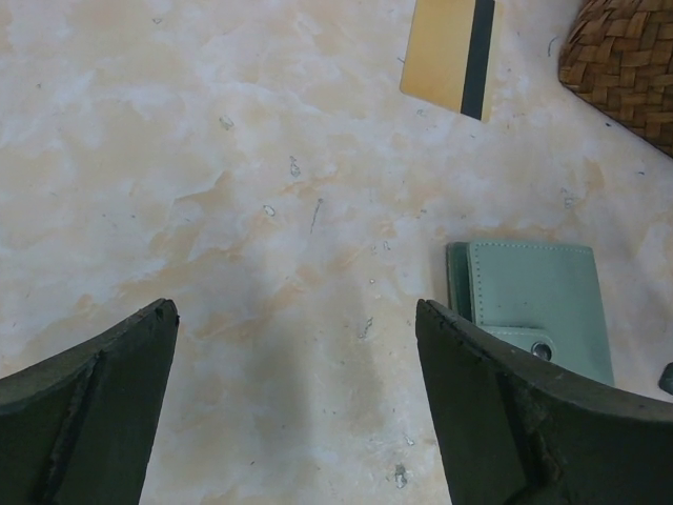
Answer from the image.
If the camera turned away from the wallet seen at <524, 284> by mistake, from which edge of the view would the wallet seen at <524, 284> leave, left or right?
Right.
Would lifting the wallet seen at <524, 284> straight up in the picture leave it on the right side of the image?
Yes.
